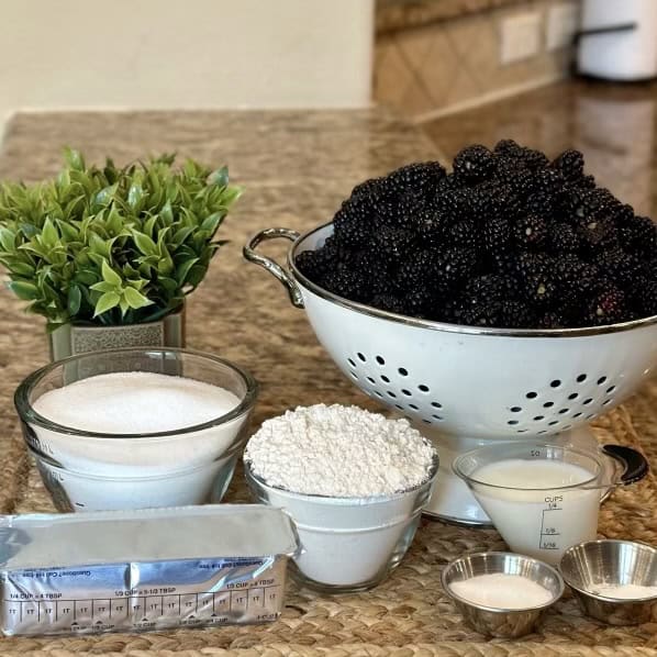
**What's the depth of the blackberry at (415, 177) in this frame in cm? A rough figure will do. Spell it out.**
One hundred six centimetres.

**Which has the larger distance to the camera, the ceramic planter pot or the small glass measuring cup at (545, 491)?**
The ceramic planter pot.

**how far away is the glass mixing bowl at (144, 453) from the camera in this shot
In cm, please. A rough figure will do. Spell it out.**
One hundred one centimetres.

**Which is closer: the point at (168, 337), the point at (182, 542)?**
The point at (182, 542).

**Depth estimate for the small metal cup at (499, 614), please. In cm, please. A rough figure will do. Spell it out.**
Ninety-five centimetres.

